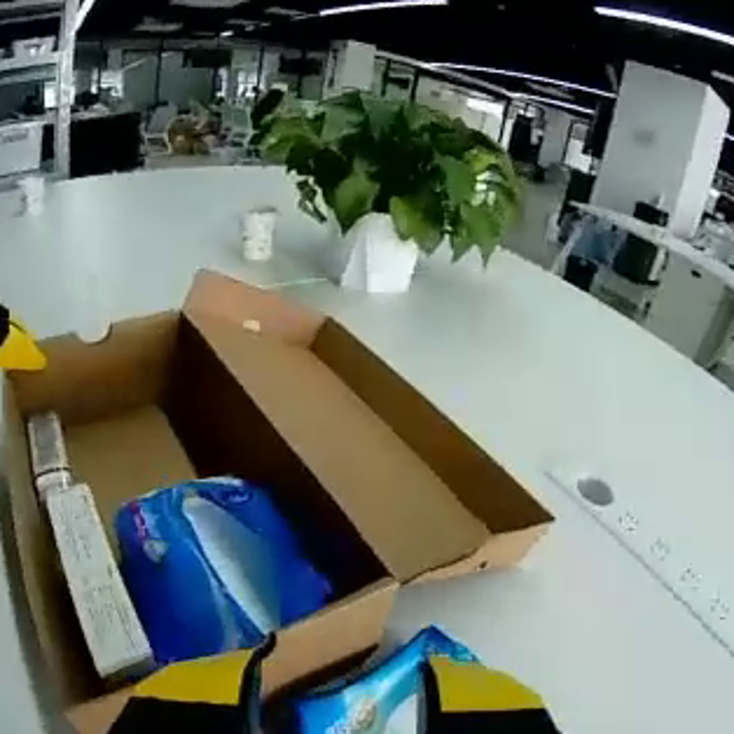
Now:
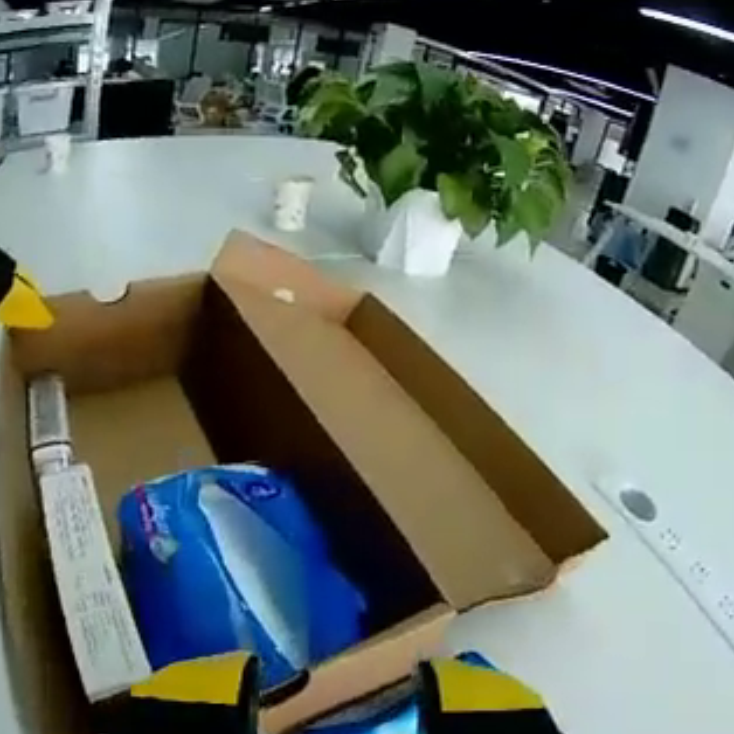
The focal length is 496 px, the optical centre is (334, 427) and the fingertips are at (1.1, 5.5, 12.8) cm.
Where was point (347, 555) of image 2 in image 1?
[311, 545]
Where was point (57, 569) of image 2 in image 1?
[66, 569]
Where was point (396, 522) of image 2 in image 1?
[348, 515]
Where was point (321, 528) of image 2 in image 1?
[288, 524]
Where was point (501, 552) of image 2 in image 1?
[449, 536]
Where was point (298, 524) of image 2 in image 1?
[267, 522]
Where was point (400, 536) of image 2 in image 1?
[352, 526]
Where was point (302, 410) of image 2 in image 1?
[268, 428]
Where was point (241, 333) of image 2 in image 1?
[213, 363]
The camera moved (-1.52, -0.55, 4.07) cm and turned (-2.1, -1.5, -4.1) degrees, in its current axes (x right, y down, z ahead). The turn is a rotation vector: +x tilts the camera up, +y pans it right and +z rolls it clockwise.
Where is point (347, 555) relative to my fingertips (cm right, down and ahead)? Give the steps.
Same point in image 1: (311, 545)
Lens distortion: small
Corrected for the turn = (311, 545) rotated by (2.1, 1.5, 4.1) degrees = (316, 524)
Shift in x = 316 - 347 = -31 px
Pixels from centre = 316 - 334 = -18 px
Depth = (focal length · move right - pixels from centre · move ahead) / shift = (496 · (-1.52) - (-18) · 4.07) / (-31) = (-753.92 - (-73.26)) / (-31) = -680.66 / (-31) = 22.0 cm
Right of the camera = (x - centre x) · depth / focal length = (347 - 334) · 22.0 / 496 = 0.6 cm
Down from the camera = (y - centre y) · depth / focal length = (555 - 427) · 22.0 / 496 = 5.7 cm
From the fingertips = (right, down, depth) - fingertips = (0.6, 5.7, 22.0) - (1.1, 5.5, 12.8) = (-0.5, 0.2, 9.2) cm
Between the fingers? no
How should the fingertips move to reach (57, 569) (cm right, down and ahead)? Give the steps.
Same point in image 1: (66, 569)
Lens distortion: large, but it has little effect on this depth
Corrected for the turn = (66, 569) rotated by (2.1, 1.5, 4.1) degrees = (76, 529)
Shift in y = 529 - 569 = -40 px
Pixels from centre = 529 - 427 = 102 px
Depth = (focal length · move down - pixels from centre · move ahead) / shift = (496 · (-0.55) - 102 · 4.07) / (-40) = (-272.8 - 415.14) / (-40) = -687.94 / (-40) = 17.2 cm
Right of the camera ≈ -11.2 cm
Down from the camera ≈ 5.7 cm
From the fingertips = (right, down, depth) - fingertips = (-11.2, 5.7, 17.2) - (1.1, 5.5, 12.8) = (-12.3, 0.2, 4.4) cm
Between the fingers? no
